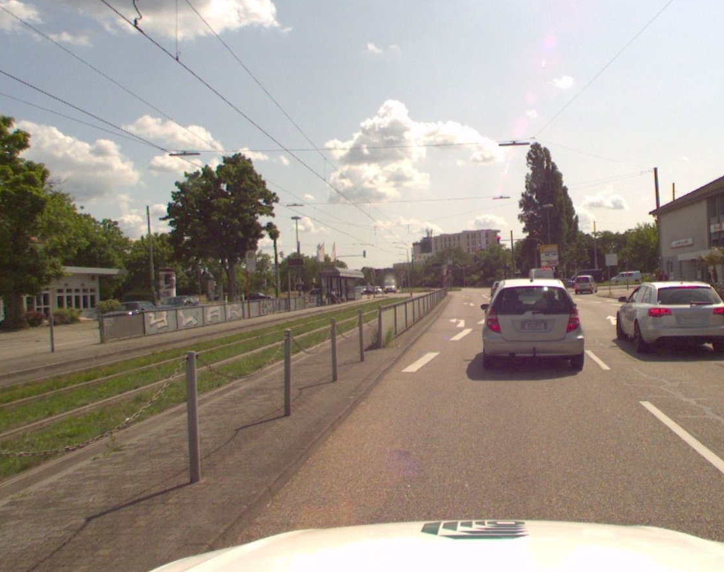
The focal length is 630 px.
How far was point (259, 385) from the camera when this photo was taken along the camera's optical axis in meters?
9.80

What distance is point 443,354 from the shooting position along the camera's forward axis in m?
13.2

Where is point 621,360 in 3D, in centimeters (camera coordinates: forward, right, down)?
(1118, 487, 138)

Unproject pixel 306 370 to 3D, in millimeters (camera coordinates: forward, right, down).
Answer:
(10925, -820, 1402)

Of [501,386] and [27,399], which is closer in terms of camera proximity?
[501,386]

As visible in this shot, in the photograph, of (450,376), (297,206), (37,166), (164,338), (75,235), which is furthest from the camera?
(297,206)

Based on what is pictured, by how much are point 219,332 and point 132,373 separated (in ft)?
35.0

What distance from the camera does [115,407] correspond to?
9.95 meters

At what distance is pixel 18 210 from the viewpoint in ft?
103

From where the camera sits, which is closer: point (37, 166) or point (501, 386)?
point (501, 386)

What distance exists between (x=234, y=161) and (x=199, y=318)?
35.8m

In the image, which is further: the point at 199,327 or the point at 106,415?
the point at 199,327

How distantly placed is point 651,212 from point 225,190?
1460 inches

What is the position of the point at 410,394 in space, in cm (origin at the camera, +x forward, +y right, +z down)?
(872, 73, 147)

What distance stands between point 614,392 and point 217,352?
1167 cm

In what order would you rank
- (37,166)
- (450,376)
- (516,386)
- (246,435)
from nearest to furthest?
(246,435), (516,386), (450,376), (37,166)

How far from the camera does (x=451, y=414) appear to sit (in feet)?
23.6

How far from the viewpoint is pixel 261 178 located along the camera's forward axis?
58.6 metres

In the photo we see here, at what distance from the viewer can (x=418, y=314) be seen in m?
23.5

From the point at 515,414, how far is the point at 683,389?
2913 millimetres

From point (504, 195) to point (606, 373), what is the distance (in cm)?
5132

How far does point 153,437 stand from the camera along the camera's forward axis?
271 inches

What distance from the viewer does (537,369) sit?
10598mm
